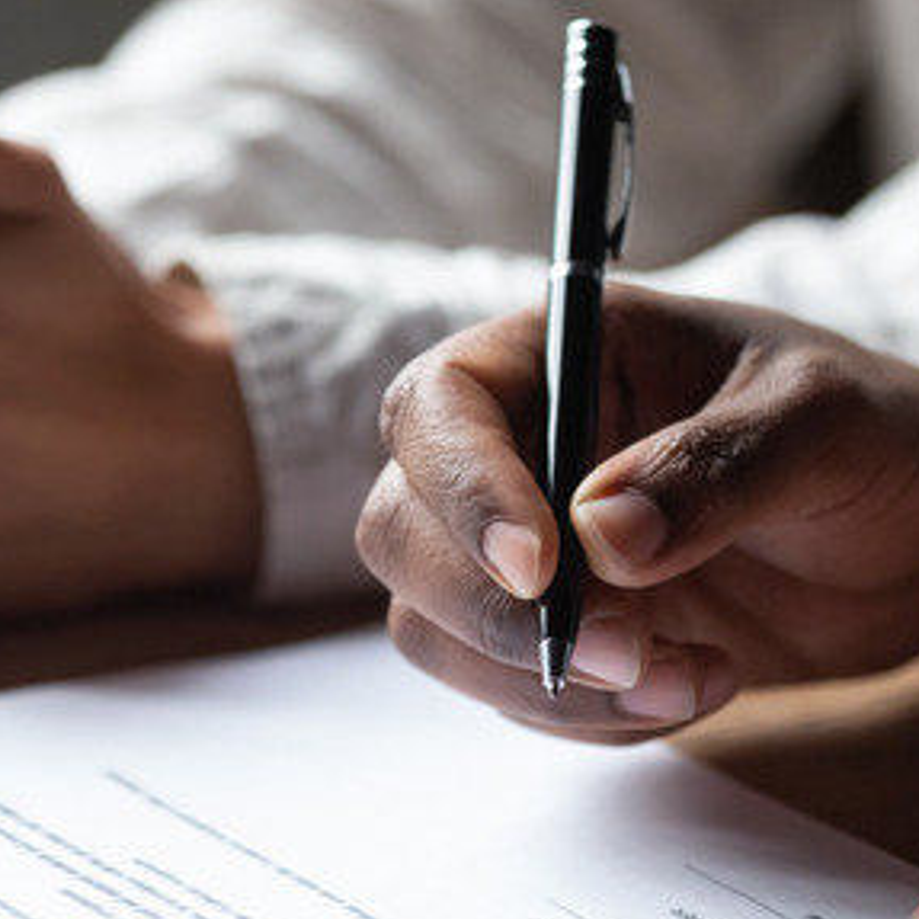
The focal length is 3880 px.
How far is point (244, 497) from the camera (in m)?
0.920
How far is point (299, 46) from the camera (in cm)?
113.5
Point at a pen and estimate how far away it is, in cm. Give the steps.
Pixel: (577, 305)
Edges: (552, 696), (597, 24)
Apparent span = √((597 − 552)² + (696 − 24)²) = 674 px
Physical span ≈ 13.2 cm
Distance from the camera = focal length × physical span ÷ apparent span = 3880 × 13.2 ÷ 674 = 76.0 cm
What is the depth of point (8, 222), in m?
0.906
